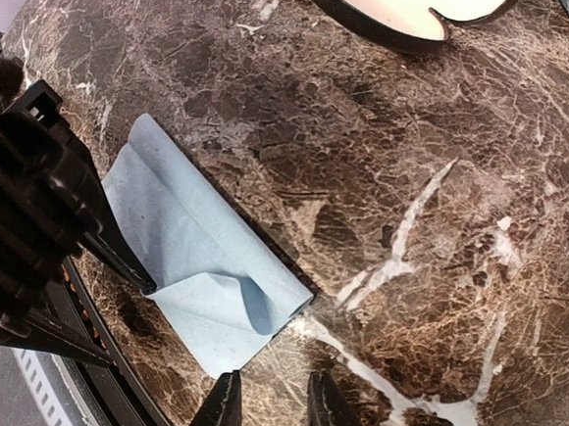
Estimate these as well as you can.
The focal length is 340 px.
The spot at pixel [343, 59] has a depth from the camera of 141 mm.
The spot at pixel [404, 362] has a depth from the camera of 113 mm.
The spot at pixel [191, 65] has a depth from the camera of 173 mm.
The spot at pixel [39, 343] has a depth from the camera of 97 mm.
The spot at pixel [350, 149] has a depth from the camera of 134 mm.
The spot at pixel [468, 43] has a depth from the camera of 121 mm.
